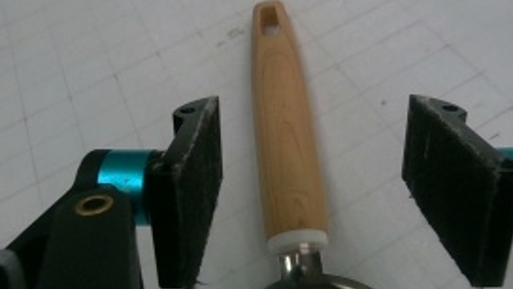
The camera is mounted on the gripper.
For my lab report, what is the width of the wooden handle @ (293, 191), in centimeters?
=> 2.2 centimeters or so.
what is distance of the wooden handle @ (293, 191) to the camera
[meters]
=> 0.137 meters or so.
